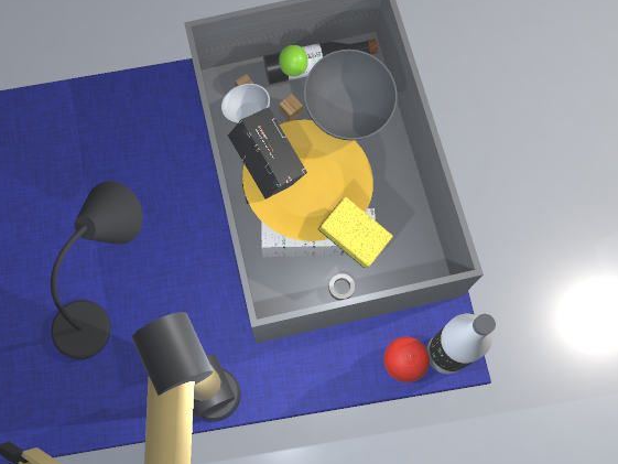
Which of these two is further from the camera: the bowl at (350, 95), the bottle at (461, 342)? The bowl
whats closer to the camera the surface at (586, 28) or the box at (267, 152) The box at (267, 152)
Seen from the camera, which is farther off, the surface at (361, 197) or the surface at (562, 180)? The surface at (562, 180)
Does the surface at (326, 277) appear deeper in the image than the surface at (436, 98)? No
whats closer to the camera the surface at (355, 313) or the surface at (435, 88) The surface at (355, 313)
